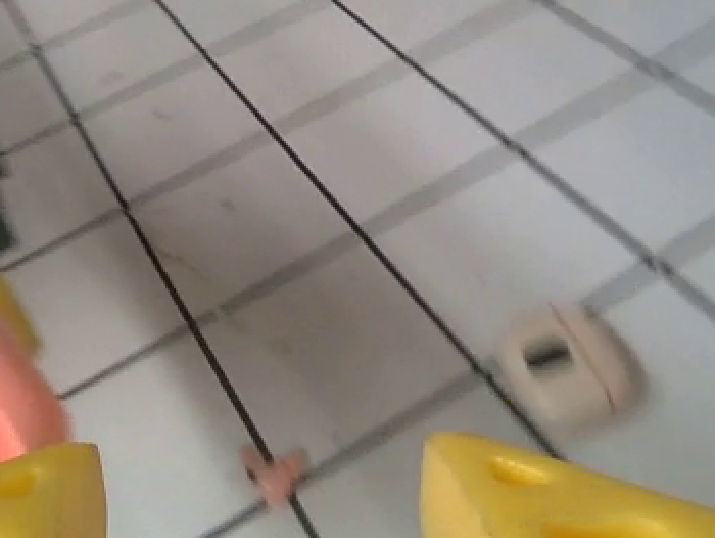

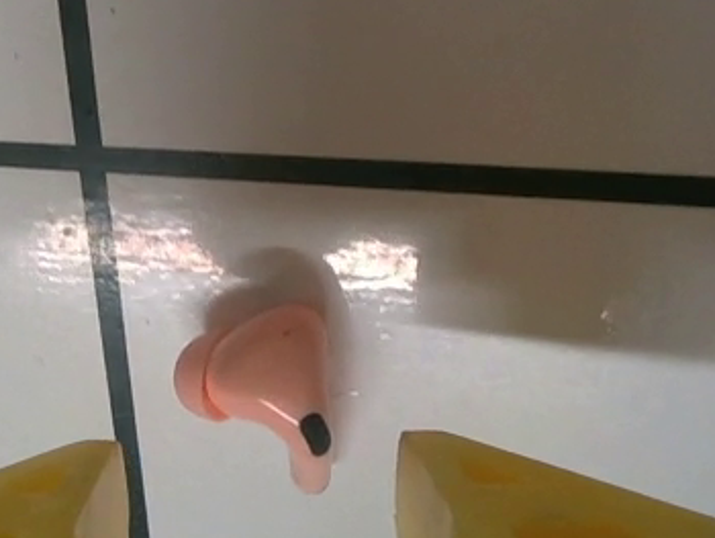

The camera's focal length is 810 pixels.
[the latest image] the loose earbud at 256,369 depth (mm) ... 104
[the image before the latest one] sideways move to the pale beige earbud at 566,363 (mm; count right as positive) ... 129
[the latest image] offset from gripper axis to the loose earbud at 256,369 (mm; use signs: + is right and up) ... (0, 4)
